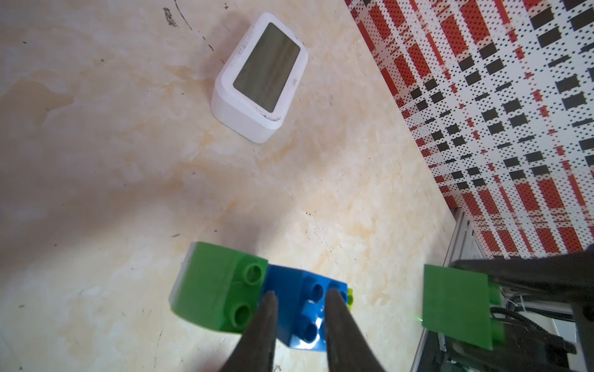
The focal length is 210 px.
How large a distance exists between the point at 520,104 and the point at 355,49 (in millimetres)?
321

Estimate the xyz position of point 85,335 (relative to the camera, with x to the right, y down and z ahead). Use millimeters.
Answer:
(-153, 101, 148)

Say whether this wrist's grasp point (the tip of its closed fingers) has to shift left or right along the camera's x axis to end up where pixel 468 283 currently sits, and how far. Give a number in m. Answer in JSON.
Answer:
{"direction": "right", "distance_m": 0.087}

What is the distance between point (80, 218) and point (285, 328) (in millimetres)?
178

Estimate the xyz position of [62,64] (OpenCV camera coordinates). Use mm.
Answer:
(-197, -92, 173)

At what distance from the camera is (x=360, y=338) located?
6.7 centimetres

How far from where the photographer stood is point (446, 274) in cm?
11.5

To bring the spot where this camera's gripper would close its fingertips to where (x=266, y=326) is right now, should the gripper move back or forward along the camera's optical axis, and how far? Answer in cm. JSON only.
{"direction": "back", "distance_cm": 2.3}

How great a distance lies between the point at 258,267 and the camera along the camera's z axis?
0.10 m

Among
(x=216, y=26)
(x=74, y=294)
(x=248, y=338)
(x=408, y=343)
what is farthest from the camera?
(x=408, y=343)

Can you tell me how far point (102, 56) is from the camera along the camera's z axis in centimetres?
18.9

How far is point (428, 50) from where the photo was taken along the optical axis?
0.43 metres

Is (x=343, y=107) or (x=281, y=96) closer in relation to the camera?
(x=281, y=96)

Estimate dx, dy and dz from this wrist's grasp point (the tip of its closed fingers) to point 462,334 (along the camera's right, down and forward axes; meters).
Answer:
(0.079, 0.018, 0.006)

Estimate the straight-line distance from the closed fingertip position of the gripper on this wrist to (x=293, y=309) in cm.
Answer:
0.6

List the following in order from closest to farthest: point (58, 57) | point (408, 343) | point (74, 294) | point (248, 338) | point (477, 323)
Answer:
point (248, 338) < point (477, 323) < point (74, 294) < point (58, 57) < point (408, 343)

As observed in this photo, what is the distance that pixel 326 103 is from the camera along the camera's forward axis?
0.34 m

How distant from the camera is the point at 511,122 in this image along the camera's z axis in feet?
1.33

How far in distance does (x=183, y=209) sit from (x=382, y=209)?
308 mm

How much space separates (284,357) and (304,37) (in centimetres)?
42.2

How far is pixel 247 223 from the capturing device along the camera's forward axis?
0.23 m

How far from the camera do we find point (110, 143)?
179mm

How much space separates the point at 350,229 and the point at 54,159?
1.034 feet

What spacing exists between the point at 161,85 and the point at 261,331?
236 mm

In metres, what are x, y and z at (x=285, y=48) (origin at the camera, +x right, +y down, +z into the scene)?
(-0.017, -0.154, 0.253)
